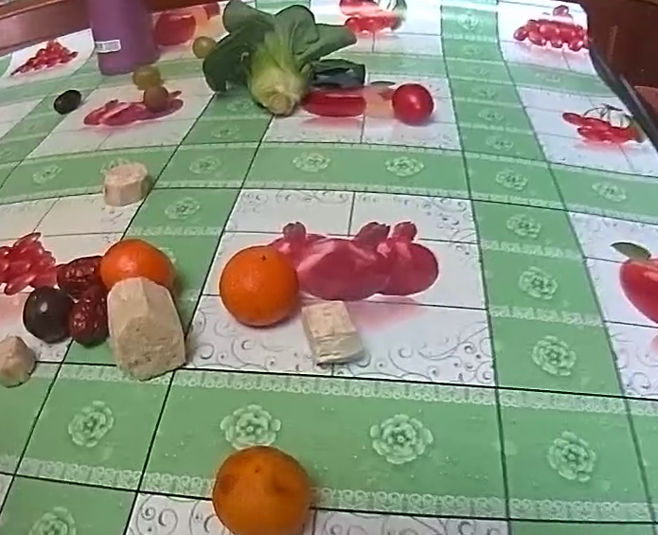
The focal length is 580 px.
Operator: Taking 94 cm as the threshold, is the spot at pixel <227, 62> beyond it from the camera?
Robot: no
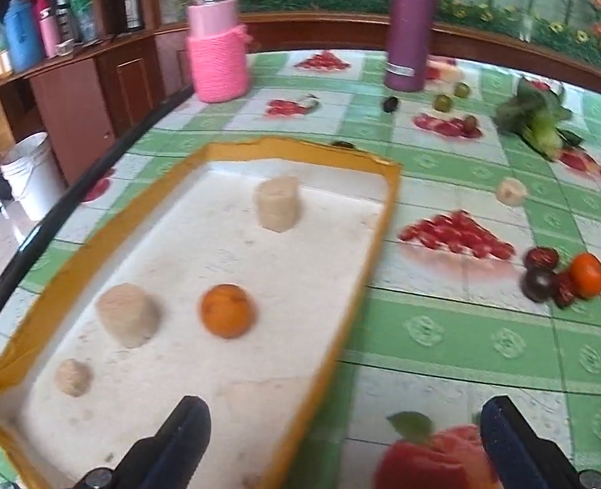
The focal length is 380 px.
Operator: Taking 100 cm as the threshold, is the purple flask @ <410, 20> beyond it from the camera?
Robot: no
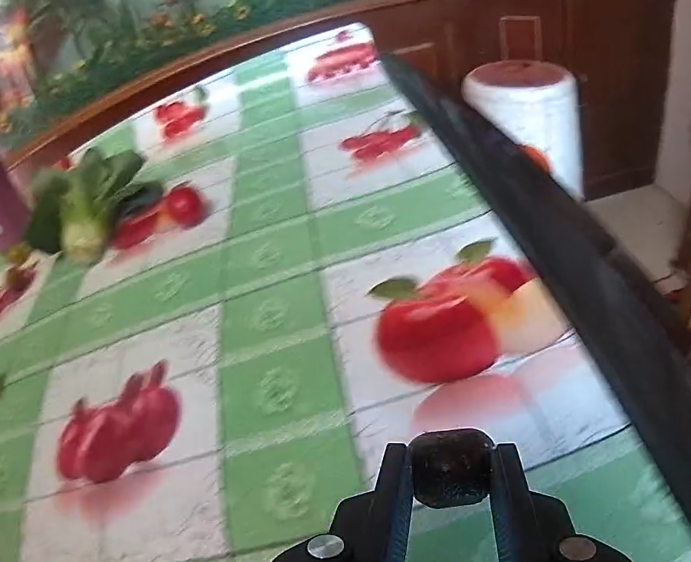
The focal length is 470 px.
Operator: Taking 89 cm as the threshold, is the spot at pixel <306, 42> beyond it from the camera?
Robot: no
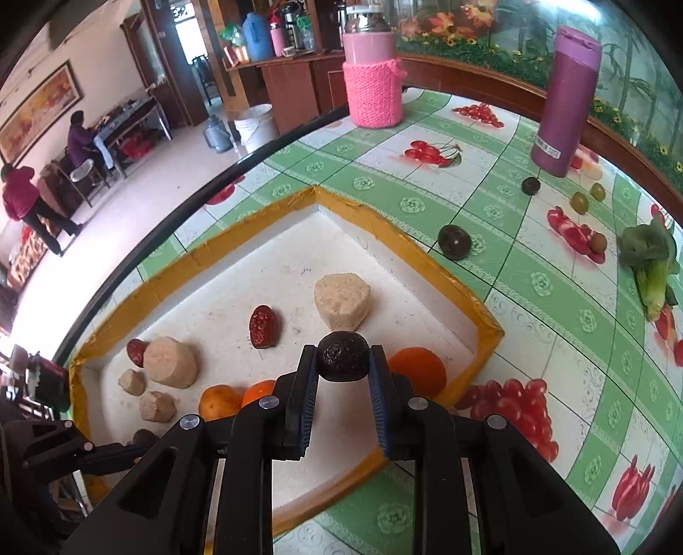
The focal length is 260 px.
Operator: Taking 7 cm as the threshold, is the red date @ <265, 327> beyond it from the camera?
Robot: yes
